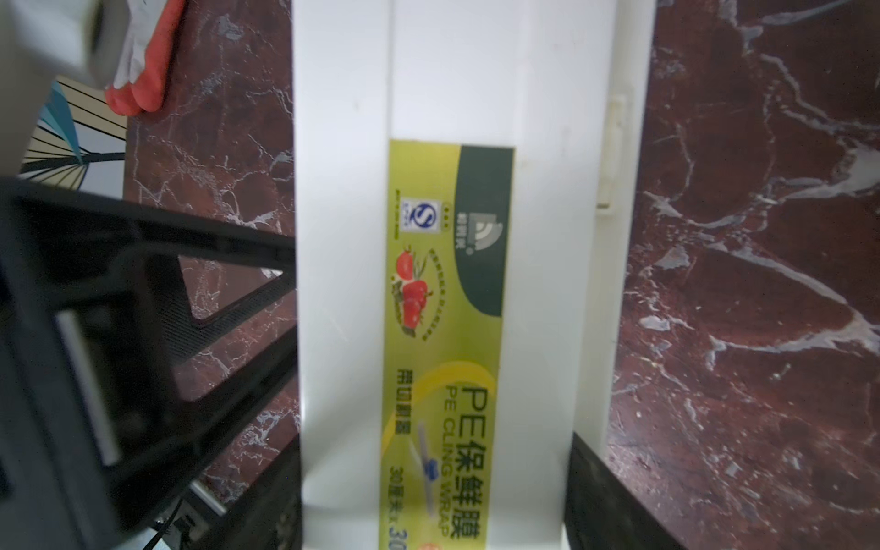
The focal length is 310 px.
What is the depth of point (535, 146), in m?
0.067
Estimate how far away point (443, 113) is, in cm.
6.6
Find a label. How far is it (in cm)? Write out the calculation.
Pixel: (447, 182)
Endpoints: (384, 345), (500, 351)
Apparent size = sqrt((500 - 384)^2 + (351 - 345)^2) = 116 px
Actual size: about 2.7 cm
Distance from the camera = focal length * actual size / apparent size = 310 * 2.7 / 116 = 7.2 cm
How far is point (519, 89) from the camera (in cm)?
6.6
